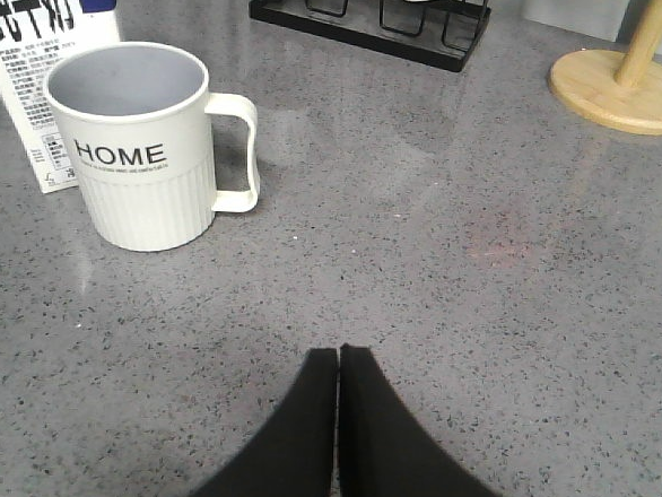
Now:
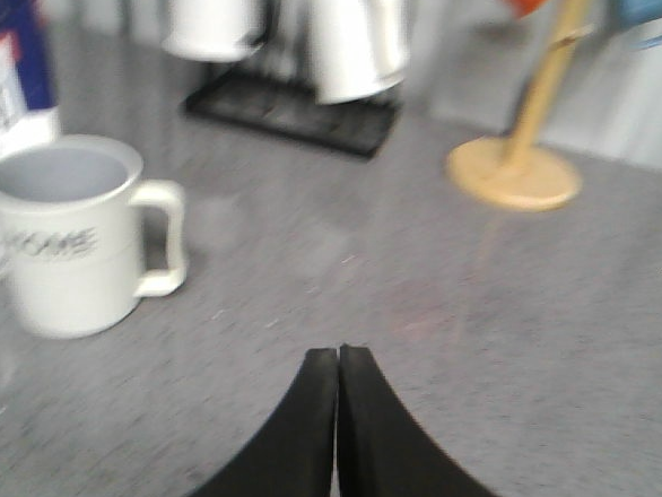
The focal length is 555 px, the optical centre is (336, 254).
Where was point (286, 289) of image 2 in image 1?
[367, 213]
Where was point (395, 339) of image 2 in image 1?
[487, 273]
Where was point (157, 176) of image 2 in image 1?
[225, 86]
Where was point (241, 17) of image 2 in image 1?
out of view
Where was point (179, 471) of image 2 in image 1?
[262, 398]
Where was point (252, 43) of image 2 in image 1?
out of view
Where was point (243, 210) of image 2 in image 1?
[319, 124]
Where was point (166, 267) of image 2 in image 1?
[243, 184]
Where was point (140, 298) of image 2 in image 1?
[217, 213]
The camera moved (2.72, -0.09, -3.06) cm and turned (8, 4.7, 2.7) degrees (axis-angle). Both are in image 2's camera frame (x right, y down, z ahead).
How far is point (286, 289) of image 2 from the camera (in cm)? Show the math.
Match in image 1: (367, 213)
Lens distortion: small
With the camera's turn undone = (367, 213) rotated by (-8, -4.7, -2.7) degrees = (321, 290)
Shift in x = 321 - 286 = 35 px
Pixels from centre = 321 - 336 = -15 px
Depth = (focal length * move right - pixels from centre * move ahead) / shift = (555 * 2.72 - (-15) * (-3.06)) / 35 = (1509.6 - 45.9) / 35 = 1463.7 / 35 = 41.8 cm
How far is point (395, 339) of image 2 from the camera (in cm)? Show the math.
Match in image 1: (487, 273)
Lens distortion: small
With the camera's turn undone = (487, 273) rotated by (-8, -4.7, -2.7) degrees = (443, 344)
Shift in x = 443 - 395 = 48 px
Pixels from centre = 443 - 336 = 107 px
Depth = (focal length * move right - pixels from centre * move ahead) / shift = (555 * 2.72 - 107 * (-3.06)) / 48 = (1509.6 - (-327.42)) / 48 = 1837.02 / 48 = 38.3 cm
